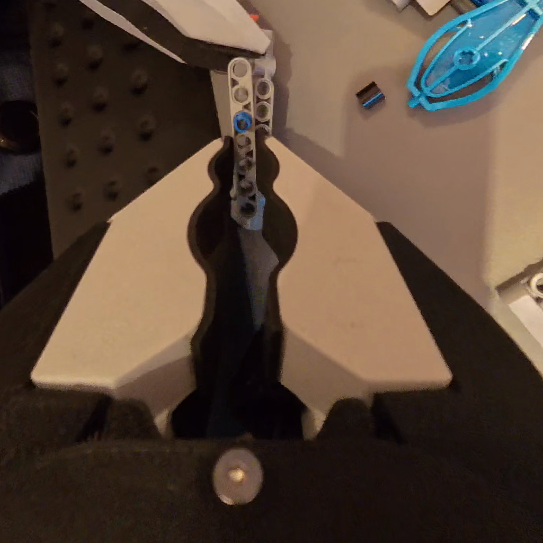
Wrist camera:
Quick check: how far is the black dimpled panel located at <109, 113> from the grey tabletop located at <413, 182>?
(A) 0.134 m
(B) 0.208 m
(C) 0.502 m
(D) 0.323 m
A

Quick check: how far is pixel <9, 188> from pixel <517, 429>?
(A) 0.953 m
(B) 0.128 m
(C) 0.249 m
(D) 0.488 m
C

Quick check: how far is pixel <158, 459> from pixel <313, 95>?
(A) 0.279 m
(B) 0.143 m
B

Quick check: how far is pixel <224, 144> from pixel <172, 219>?
(A) 0.058 m
(B) 0.023 m
(C) 0.036 m
C

